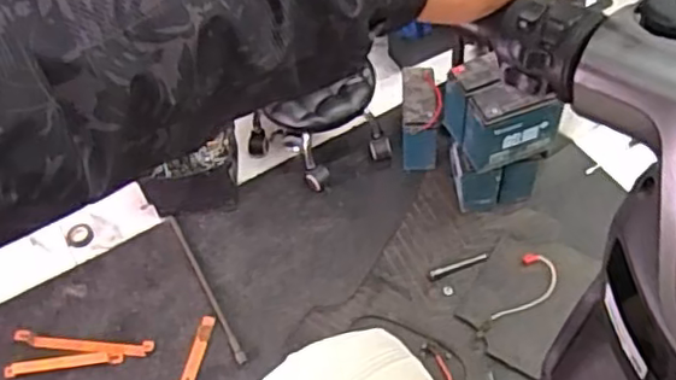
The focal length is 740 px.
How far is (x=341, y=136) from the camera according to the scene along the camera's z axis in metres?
1.748

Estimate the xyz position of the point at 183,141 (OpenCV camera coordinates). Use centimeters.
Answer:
(-8.3, -2.6, 39.8)

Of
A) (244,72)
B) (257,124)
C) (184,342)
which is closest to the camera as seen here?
(244,72)

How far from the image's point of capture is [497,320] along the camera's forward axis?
4.810ft

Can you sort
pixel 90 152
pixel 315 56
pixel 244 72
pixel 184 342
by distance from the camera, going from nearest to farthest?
1. pixel 90 152
2. pixel 244 72
3. pixel 315 56
4. pixel 184 342

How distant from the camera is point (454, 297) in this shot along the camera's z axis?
5.008 feet

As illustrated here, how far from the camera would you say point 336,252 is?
5.254 ft

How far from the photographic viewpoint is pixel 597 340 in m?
0.916

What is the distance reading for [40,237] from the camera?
5.365 ft

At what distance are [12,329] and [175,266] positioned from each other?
0.350 m

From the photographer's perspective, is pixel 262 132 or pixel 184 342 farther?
pixel 262 132

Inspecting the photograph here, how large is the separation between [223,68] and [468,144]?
3.729 feet

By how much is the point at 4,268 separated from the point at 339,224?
74.1cm

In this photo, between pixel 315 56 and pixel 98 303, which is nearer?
pixel 315 56

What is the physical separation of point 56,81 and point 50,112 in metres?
0.018

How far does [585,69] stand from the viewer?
1.522 feet

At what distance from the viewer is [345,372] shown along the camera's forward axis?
59.3 cm

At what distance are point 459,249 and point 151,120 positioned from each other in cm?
126.4

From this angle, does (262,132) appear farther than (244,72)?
Yes

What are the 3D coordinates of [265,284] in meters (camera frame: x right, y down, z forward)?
(-0.154, 0.200, 1.575)

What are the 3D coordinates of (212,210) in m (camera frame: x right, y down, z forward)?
(-0.281, 0.046, 1.659)

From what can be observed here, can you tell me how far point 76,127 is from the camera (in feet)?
1.097

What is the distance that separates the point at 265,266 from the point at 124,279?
0.304 m
